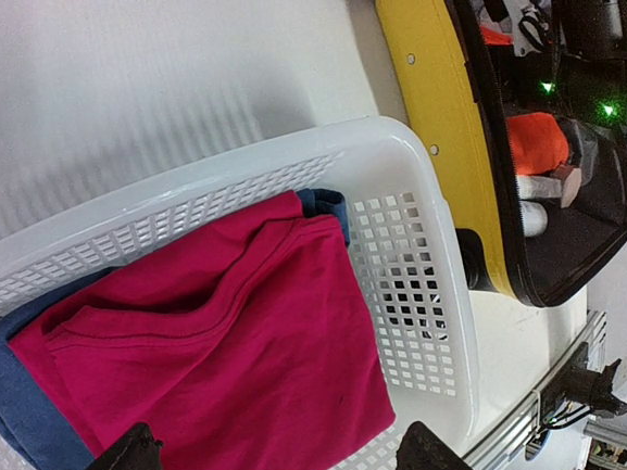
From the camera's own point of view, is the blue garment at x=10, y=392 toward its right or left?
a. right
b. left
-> b. left
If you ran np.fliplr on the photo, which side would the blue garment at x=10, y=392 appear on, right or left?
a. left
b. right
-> b. right
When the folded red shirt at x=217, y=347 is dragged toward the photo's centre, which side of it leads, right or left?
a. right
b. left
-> a. right
